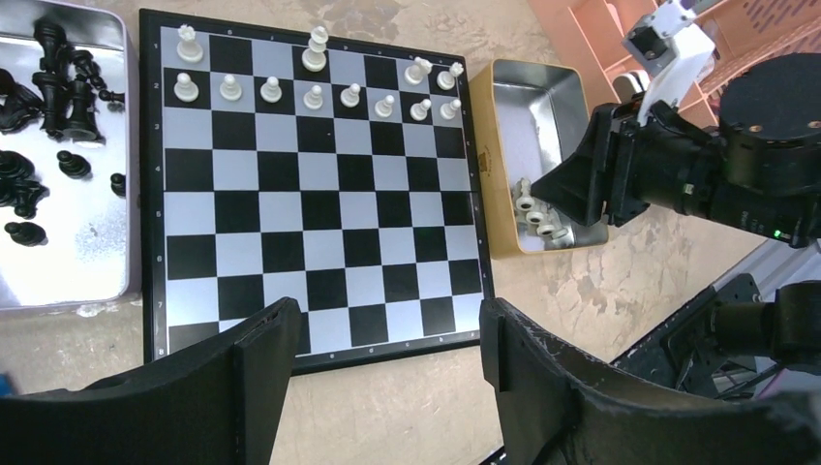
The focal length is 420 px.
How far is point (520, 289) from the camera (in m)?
0.421
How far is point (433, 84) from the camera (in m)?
0.399
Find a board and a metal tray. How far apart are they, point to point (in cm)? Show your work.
Board: pixel (312, 205), depth ≈ 33.4 cm
Metal tray: pixel (77, 270), depth ≈ 27.8 cm
Difference in the image plane ≈ 15.3 cm
Depth difference = 33.4 - 27.8 = 5.6 cm
Total distance = √(difference in the image plane² + depth difference²) = √(15.3² + 5.6²) = 16.3 cm
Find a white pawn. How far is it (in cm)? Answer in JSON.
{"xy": [186, 91], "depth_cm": 30.6}
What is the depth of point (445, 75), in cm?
39.9
